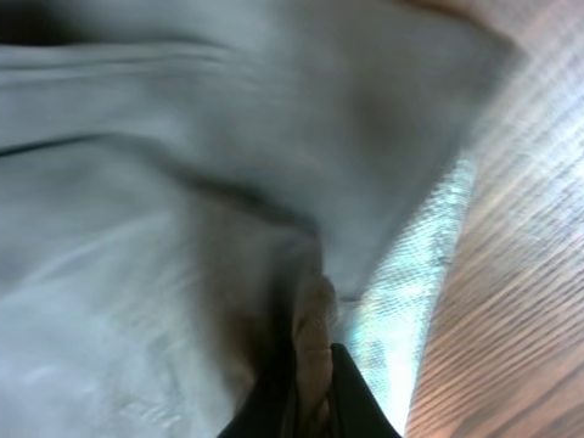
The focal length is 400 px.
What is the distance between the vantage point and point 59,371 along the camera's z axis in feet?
0.502

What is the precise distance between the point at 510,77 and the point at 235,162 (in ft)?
0.208

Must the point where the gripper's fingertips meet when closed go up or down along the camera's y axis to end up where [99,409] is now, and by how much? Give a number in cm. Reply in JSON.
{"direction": "down", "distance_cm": 4.2}

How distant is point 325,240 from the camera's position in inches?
4.20

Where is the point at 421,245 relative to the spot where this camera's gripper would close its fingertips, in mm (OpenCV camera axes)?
(28, -27, 3)

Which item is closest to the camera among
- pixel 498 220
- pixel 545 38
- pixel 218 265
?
pixel 545 38

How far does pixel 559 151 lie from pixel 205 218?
8.7 centimetres

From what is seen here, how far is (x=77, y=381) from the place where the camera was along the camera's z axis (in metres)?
0.155

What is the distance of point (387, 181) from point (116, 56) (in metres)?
0.067

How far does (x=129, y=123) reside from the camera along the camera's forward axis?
99 millimetres

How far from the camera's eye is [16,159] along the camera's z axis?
4.53 inches

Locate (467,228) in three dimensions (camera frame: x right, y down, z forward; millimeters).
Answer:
(42, 2, 91)

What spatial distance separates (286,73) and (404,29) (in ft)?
0.083

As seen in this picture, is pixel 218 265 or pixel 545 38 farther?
pixel 218 265

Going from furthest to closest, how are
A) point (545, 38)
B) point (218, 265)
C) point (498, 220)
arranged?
1. point (218, 265)
2. point (498, 220)
3. point (545, 38)

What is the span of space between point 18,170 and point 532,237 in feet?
0.454

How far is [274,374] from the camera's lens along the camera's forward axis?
74mm

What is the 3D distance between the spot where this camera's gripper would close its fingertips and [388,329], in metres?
0.033

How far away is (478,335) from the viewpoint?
110 mm

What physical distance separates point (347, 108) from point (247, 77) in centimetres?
2.3

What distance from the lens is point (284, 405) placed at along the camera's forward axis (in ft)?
0.208

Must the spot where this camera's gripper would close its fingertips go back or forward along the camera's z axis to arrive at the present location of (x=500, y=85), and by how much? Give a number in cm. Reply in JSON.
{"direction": "back", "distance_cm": 2.1}

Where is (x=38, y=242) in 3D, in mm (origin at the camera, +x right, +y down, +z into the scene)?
(-79, 7, 128)

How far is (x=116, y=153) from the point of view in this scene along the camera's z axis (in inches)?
4.17

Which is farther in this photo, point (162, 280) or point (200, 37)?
point (162, 280)

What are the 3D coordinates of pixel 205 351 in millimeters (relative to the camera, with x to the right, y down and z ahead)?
(-30, 45, 137)
